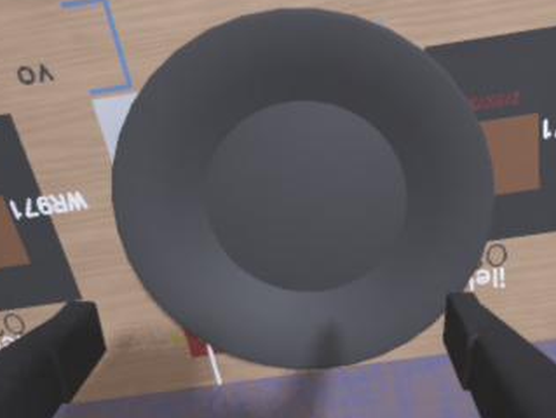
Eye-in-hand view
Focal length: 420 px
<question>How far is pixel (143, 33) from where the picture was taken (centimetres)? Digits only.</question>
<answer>21.9</answer>
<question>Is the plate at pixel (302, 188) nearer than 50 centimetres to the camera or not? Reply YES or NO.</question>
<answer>YES</answer>
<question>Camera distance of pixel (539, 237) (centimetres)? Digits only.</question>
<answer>22.7</answer>
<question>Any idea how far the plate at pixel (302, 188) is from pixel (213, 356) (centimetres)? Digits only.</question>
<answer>12.7</answer>
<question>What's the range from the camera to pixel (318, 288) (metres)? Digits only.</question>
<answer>0.251</answer>
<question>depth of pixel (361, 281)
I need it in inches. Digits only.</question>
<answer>9.7</answer>
